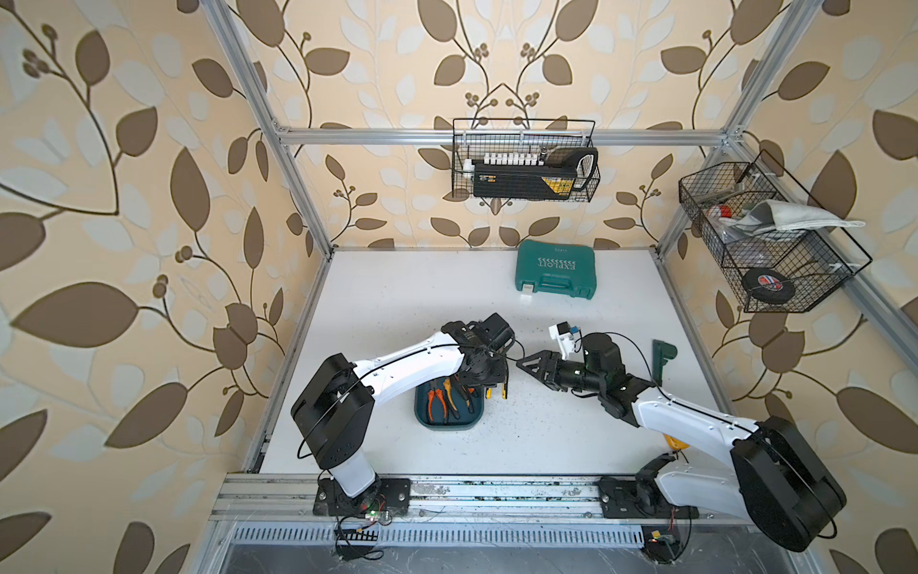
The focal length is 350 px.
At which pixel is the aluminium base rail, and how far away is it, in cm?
(438, 502), 76.2 cm
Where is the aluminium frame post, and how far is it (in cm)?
(798, 13), 72.2 cm
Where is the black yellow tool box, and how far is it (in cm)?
(554, 179), 85.3 cm
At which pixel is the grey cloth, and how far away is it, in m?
(770, 215), 0.651 m
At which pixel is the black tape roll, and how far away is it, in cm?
(768, 286), 73.3 cm
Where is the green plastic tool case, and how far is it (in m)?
(541, 266), 1.122 m
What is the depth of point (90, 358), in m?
0.509
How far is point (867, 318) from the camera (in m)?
0.584
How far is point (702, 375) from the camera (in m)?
0.950
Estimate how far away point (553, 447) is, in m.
0.834
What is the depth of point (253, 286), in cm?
87.1
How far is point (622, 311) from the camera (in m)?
1.071
